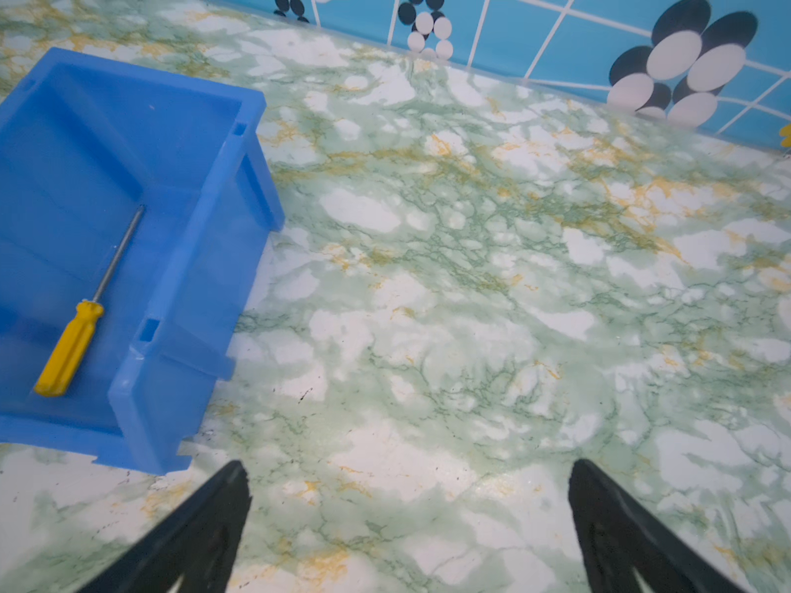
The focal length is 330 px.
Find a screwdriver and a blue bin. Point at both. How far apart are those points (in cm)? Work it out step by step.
Screwdriver: pixel (66, 357), depth ≈ 24.5 cm
Blue bin: pixel (106, 137), depth ≈ 27.5 cm
Difference across the image ≈ 16.5 cm
Depth difference = 27.5 - 24.5 = 3.0 cm
Total distance = √(difference across the image² + depth difference²) = √(16.5² + 3.0²) = 16.8 cm
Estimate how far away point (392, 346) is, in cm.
29.4
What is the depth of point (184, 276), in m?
0.185
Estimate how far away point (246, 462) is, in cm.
24.8
